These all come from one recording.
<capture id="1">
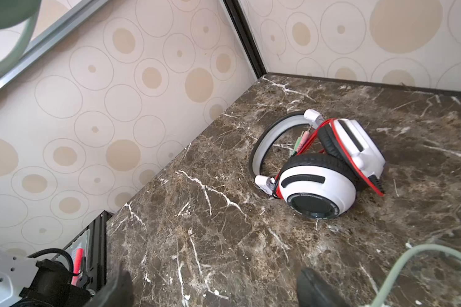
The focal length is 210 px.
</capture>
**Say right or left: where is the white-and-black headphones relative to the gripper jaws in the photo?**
Right

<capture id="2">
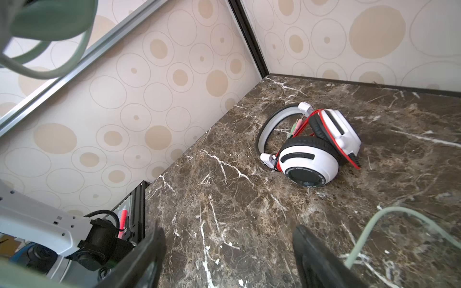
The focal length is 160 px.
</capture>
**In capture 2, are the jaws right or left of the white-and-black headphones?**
Left

